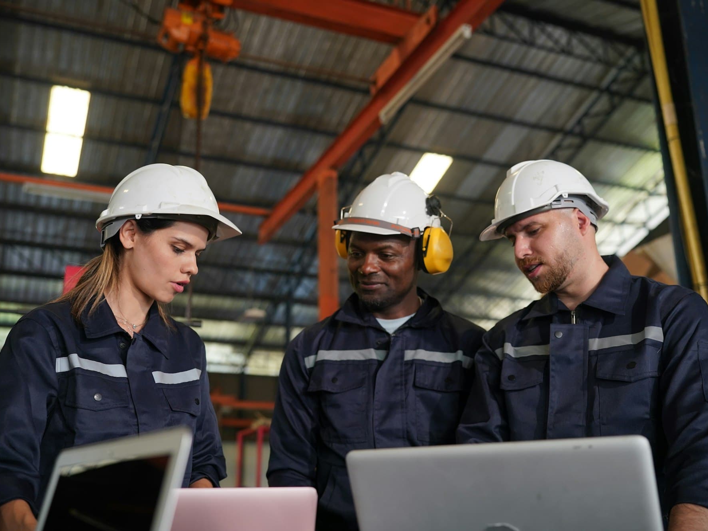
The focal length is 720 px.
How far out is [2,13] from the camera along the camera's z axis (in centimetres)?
1161

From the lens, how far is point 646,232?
19.0m

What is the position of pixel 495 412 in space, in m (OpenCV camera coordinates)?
(0.57, 0.59, 2.90)

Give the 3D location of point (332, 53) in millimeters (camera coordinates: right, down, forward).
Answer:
(-370, -3647, 12391)

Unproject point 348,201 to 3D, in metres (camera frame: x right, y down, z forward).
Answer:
(-0.13, -1.49, 16.81)

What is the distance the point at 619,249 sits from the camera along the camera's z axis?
19.9 metres

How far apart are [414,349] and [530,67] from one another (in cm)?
1183

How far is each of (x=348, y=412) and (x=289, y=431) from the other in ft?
1.06

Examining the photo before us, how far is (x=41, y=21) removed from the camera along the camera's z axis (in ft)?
38.1

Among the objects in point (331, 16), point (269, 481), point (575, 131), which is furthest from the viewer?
point (575, 131)

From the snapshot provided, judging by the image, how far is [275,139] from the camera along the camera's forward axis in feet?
47.0

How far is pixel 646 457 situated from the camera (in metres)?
1.26

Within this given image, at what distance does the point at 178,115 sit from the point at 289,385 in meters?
11.1

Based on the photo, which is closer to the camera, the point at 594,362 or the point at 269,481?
the point at 594,362

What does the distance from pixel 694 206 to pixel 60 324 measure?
143 inches

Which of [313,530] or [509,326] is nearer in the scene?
[313,530]

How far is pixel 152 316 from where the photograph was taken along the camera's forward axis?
280 cm

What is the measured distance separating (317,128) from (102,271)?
1186 centimetres

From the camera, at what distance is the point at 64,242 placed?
55.6ft

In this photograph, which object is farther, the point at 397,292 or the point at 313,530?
the point at 397,292

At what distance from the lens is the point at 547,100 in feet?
49.2

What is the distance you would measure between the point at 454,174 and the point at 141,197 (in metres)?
13.7

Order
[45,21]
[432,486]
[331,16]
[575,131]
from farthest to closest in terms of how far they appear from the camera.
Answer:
[575,131]
[45,21]
[331,16]
[432,486]
